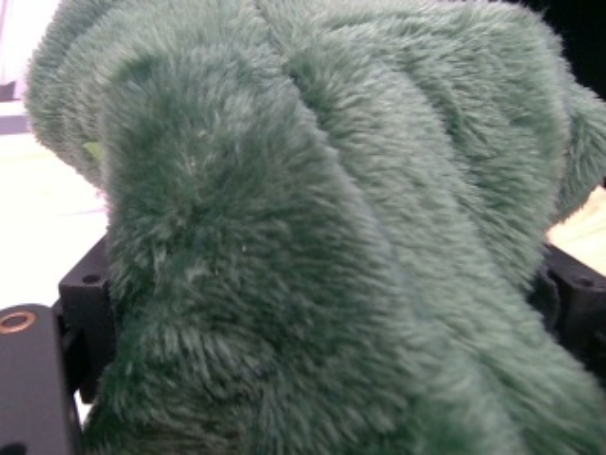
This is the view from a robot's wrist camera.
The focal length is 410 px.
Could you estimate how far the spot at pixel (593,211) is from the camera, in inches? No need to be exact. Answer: 17 inches or so.
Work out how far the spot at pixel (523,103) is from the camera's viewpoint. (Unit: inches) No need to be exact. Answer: Close to 3 inches.
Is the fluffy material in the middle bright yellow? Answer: No, it's dark green.
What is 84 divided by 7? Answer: 84 divided by 7 is 12.
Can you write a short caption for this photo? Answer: A close-up of soft, dark green plush material between black gripper parts.
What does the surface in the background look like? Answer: It is a pale, light-coloured surface that looks very bright on the left.
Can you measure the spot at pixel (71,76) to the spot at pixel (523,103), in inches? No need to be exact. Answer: That's roughly 3 inches.
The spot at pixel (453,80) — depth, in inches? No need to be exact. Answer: That's 3 inches.
